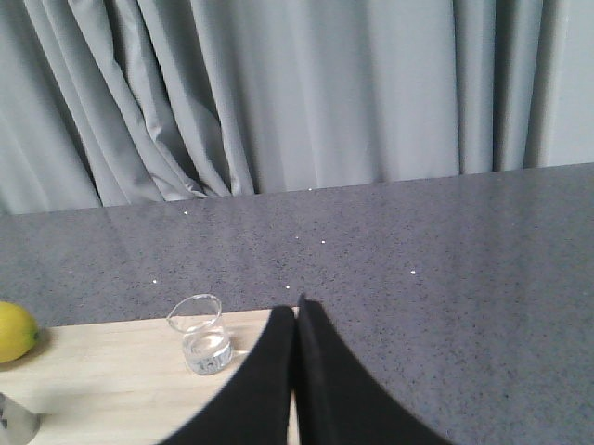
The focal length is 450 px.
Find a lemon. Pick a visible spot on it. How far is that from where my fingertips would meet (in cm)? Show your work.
Where the fingertips would meet: pixel (302, 335), depth ≈ 11.7 cm
Lemon: pixel (19, 333), depth ≈ 47.1 cm
Ahead = object depth − fingertip depth = 47.1 − 11.7 = 35.4 cm
Right of the fingertips ≈ -28.8 cm
Down from the fingertips ≈ 9.2 cm
Total distance = √(ahead² + right² + down²) = √(35.4² + (-28.8)² + 9.2²) = 46.6 cm
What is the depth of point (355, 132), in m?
0.73
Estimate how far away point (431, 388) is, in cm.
40.6
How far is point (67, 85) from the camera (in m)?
0.71
